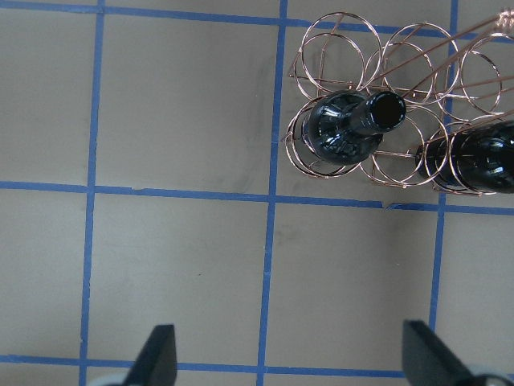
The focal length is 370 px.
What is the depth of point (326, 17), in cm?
49.5
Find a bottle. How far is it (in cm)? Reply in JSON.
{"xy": [343, 128], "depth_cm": 32.1}
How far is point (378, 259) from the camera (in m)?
0.520
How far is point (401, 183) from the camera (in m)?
0.484
